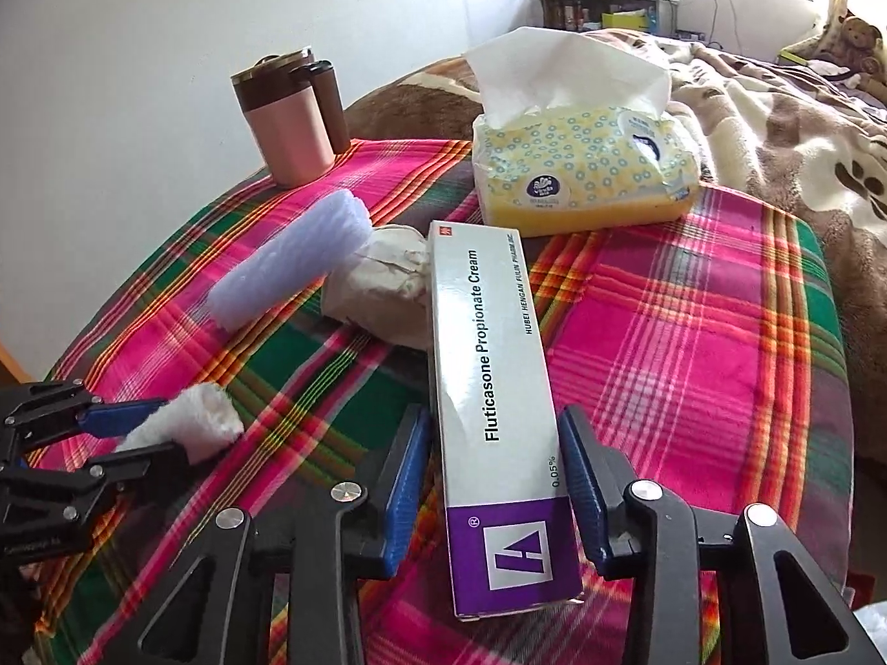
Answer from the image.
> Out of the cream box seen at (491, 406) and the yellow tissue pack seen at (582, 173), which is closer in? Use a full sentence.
Of the cream box seen at (491, 406) and the yellow tissue pack seen at (582, 173), the lower depth value goes to the cream box.
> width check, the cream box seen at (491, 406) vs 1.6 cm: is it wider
yes
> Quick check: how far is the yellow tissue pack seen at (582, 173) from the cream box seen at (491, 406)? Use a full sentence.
The estimated distance from the cream box seen at (491, 406) to the yellow tissue pack seen at (582, 173) is 14.2 cm.
